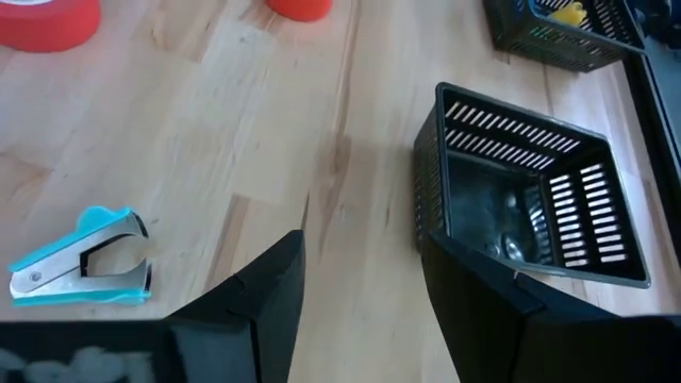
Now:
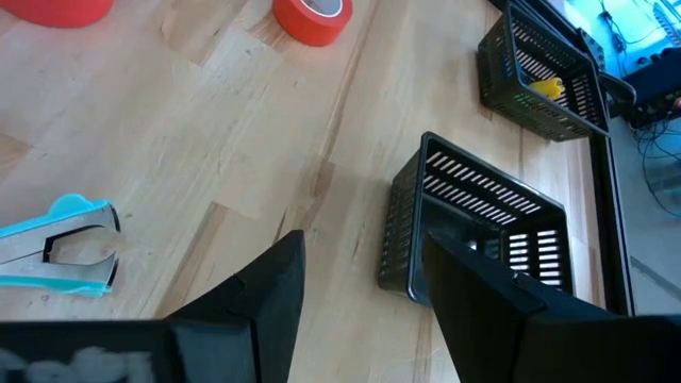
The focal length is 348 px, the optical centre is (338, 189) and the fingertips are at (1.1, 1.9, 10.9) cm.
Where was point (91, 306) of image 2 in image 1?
[136, 313]
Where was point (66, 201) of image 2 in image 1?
[90, 216]
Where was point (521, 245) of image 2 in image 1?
[564, 187]
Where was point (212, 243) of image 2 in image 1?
[240, 235]
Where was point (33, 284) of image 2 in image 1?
[76, 299]
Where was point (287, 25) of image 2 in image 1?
[277, 5]
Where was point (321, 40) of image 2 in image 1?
[316, 14]
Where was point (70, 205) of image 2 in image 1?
[95, 219]
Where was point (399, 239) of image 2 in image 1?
[431, 200]
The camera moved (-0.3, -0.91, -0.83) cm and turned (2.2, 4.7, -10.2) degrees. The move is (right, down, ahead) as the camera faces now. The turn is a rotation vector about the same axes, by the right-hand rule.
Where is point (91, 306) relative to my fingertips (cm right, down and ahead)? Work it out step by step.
Same point in image 1: (136, 313)
Lens distortion: small
With the camera's turn undone = (136, 313) rotated by (-2.2, -4.7, 10.2) degrees = (71, 292)
Parallax in x = 71 - 91 = -20 px
Pixels from centre = 71 - 338 = -267 px
Depth = (focal length · move right - pixels from centre · move ahead) / parallax = (348 · (-0.3) - (-267) · (-0.83)) / (-20) = (-104.4 - 221.61) / (-20) = -326.01 / (-20) = 16.3 cm
Right of the camera ≈ -11.8 cm
Down from the camera ≈ 5.6 cm
From the fingertips = (right, down, depth) - fingertips = (-11.8, 5.6, 16.3) - (1.1, 1.9, 10.9) = (-12.9, 3.7, 5.4) cm
Between the fingers? no
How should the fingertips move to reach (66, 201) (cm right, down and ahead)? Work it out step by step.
Same point in image 1: (90, 216)
Lens distortion: small
With the camera's turn undone = (90, 216) rotated by (-2.2, -4.7, 10.2) degrees = (42, 182)
Parallax in x = 42 - 66 = -24 px
Pixels from centre = 42 - 338 = -296 px
Depth = (focal length · move right - pixels from centre · move ahead) / parallax = (348 · (-0.3) - (-296) · (-0.83)) / (-24) = (-104.4 - 245.68) / (-24) = -350.08 / (-24) = 14.6 cm
Right of the camera ≈ -11.6 cm
Down from the camera ≈ 0.5 cm
From the fingertips = (right, down, depth) - fingertips = (-11.6, 0.5, 14.6) - (1.1, 1.9, 10.9) = (-12.7, -1.4, 3.7) cm
Between the fingers? no
